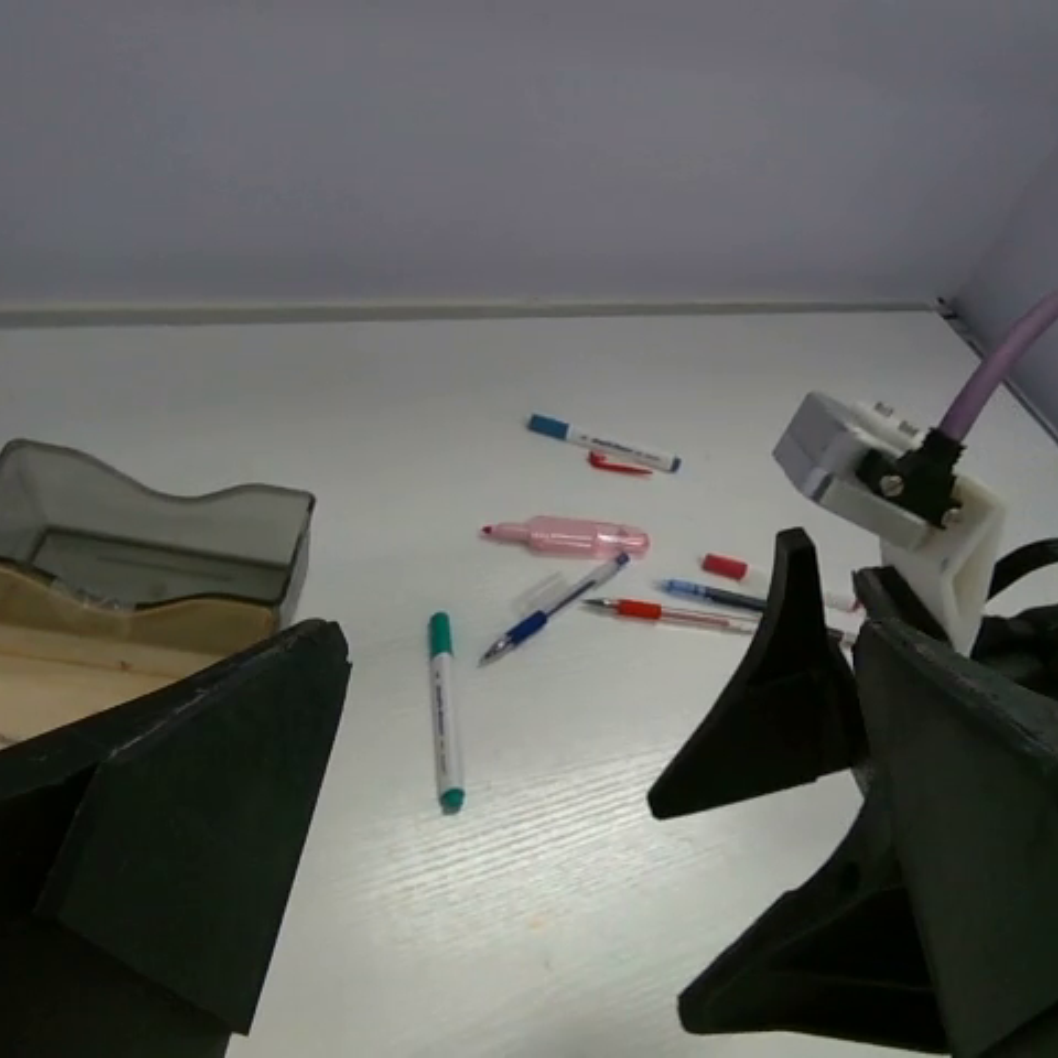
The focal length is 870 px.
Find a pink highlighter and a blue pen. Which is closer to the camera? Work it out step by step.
Pink highlighter: at (574, 538), depth ≈ 59.7 cm
Blue pen: at (534, 622), depth ≈ 54.0 cm
Comparison: 54.0 < 59.7
Answer: blue pen
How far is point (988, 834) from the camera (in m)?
0.10
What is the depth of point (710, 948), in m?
0.45
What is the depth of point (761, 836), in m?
0.50
